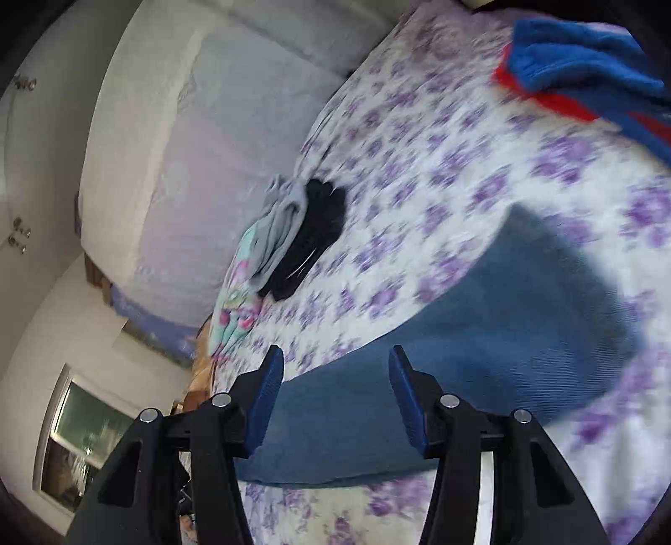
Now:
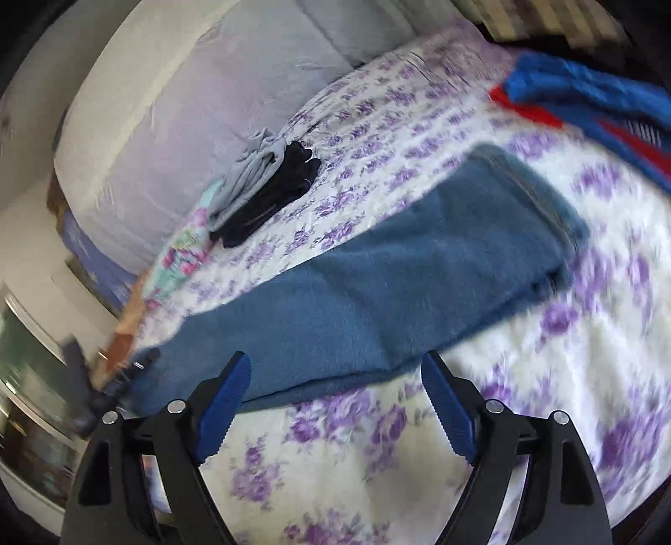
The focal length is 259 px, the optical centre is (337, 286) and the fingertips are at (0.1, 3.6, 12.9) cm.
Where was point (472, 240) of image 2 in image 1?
[519, 341]
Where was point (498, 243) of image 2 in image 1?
[546, 351]
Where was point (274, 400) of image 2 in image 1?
[352, 482]
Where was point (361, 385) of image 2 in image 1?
[420, 474]
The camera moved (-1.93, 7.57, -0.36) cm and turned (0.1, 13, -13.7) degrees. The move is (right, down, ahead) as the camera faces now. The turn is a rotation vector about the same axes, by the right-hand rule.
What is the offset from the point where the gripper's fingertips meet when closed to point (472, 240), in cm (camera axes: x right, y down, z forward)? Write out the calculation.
Match in image 1: (519, 341)
Lens distortion: too large to triangulate
Estimated depth ≈ 12.5 cm
Right of the camera ≈ 7.3 cm
Down from the camera ≈ -2.5 cm
From the fingertips = (right, down, depth) − fingertips = (7.3, -2.5, 12.5) − (0.1, 3.6, 12.9) = (7.2, -6.1, -0.4) cm
If I closed now, would that point be between the fingertips? no
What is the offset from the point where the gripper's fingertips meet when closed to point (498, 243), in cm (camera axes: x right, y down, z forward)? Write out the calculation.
Match in image 1: (546, 351)
Lens distortion: too large to triangulate
Estimated depth ≈ 11.2 cm
Right of the camera ≈ 8.2 cm
Down from the camera ≈ -2.2 cm
From the fingertips = (right, down, depth) − fingertips = (8.2, -2.2, 11.2) − (0.1, 3.6, 12.9) = (8.1, -5.8, -1.7) cm
If I closed now, would that point be between the fingertips? no
